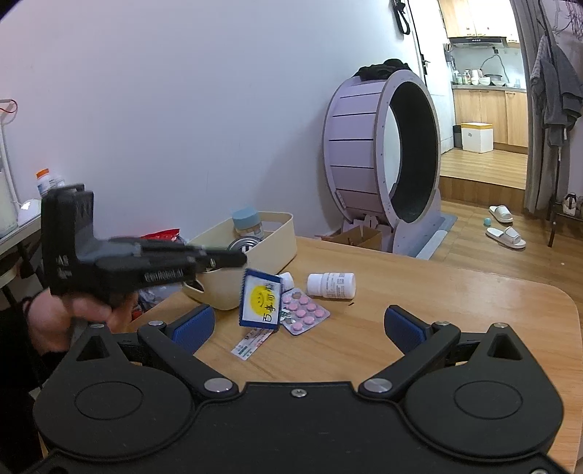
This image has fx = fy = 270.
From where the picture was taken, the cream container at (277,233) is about 40.9 centimetres away.
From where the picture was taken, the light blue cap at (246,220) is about 46.1 centimetres away.
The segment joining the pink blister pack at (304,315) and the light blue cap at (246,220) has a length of 20.6 centimetres.
